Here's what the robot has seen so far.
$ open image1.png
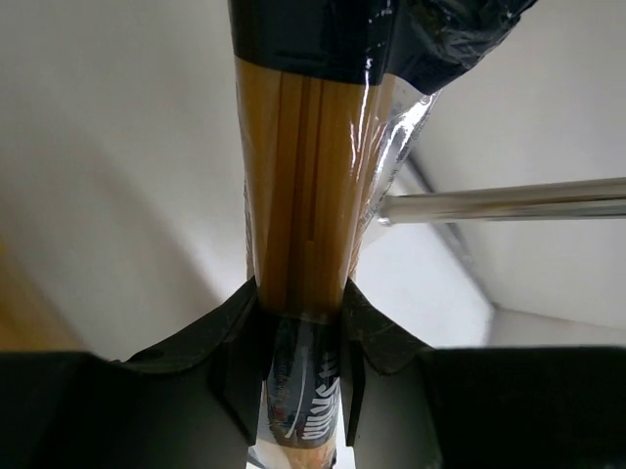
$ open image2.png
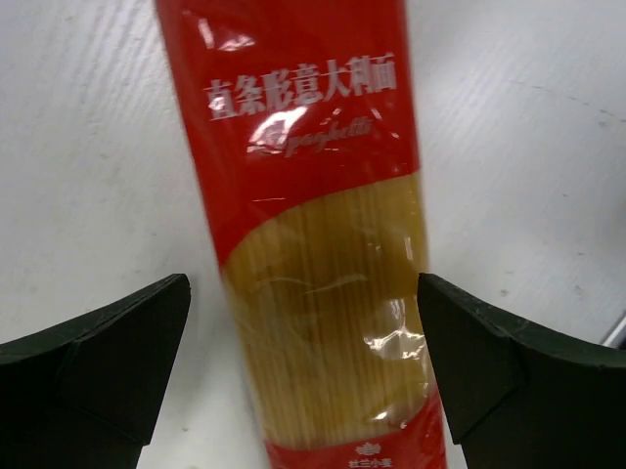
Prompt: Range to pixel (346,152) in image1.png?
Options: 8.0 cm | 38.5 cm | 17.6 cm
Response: 8.0 cm

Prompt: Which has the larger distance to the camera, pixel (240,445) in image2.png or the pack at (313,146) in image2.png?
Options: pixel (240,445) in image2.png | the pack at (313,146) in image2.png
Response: pixel (240,445) in image2.png

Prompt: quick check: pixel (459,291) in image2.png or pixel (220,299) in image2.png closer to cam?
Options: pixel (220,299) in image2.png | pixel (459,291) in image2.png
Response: pixel (459,291) in image2.png

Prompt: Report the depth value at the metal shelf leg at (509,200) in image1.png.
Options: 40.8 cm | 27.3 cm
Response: 27.3 cm

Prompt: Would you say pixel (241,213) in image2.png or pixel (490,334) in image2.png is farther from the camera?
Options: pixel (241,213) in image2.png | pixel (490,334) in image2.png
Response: pixel (241,213) in image2.png

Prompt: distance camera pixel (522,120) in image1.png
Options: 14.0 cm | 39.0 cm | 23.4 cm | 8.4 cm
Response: 39.0 cm

